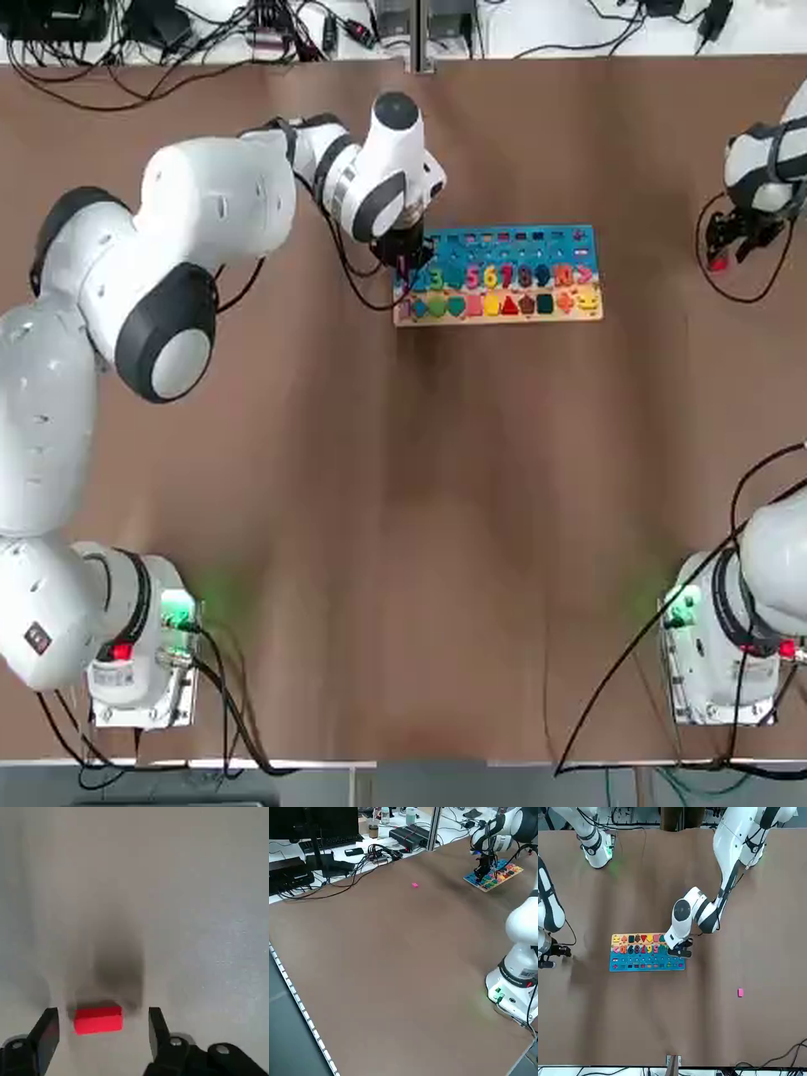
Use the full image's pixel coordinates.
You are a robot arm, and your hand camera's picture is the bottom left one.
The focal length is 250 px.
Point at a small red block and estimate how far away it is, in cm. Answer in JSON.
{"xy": [99, 1019], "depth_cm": 16.0}
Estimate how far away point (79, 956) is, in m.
0.16
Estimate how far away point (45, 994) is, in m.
0.17
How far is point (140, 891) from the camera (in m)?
0.15
